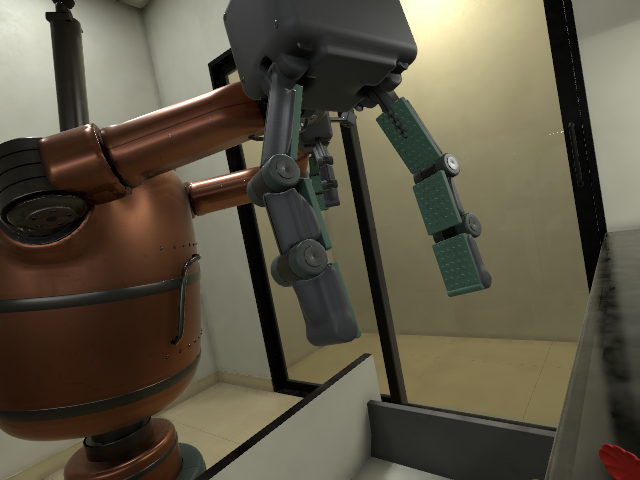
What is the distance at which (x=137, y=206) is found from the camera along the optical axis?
0.65 meters

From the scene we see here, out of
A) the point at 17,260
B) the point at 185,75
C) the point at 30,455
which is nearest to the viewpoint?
the point at 17,260

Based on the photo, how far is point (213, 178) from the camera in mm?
1007

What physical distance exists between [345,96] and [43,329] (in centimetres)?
60.0

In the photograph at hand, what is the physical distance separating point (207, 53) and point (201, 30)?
0.14m

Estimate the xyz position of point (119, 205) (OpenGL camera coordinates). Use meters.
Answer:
(-0.328, 0.056, -0.625)

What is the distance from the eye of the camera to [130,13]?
2616 mm

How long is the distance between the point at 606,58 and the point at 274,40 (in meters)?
1.45

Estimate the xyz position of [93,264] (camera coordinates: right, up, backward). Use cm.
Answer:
(-35.4, -3.8, -59.8)

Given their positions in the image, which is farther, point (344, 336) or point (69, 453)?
point (69, 453)

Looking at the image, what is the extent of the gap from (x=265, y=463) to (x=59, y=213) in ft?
1.41

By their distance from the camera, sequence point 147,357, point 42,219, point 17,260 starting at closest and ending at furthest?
1. point 42,219
2. point 17,260
3. point 147,357

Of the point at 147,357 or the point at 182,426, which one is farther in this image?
the point at 182,426

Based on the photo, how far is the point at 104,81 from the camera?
7.967ft

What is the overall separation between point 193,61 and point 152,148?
87.72 inches

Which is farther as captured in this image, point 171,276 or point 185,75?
point 185,75

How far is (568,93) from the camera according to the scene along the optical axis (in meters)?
1.28

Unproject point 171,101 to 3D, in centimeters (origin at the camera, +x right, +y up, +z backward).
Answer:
(-102.5, 95.6, -264.0)

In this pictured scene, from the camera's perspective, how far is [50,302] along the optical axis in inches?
22.74

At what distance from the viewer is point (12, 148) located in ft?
1.62

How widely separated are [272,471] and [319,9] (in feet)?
1.66

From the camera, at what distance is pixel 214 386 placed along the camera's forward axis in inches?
108.07

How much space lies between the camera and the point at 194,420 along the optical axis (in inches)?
89.56
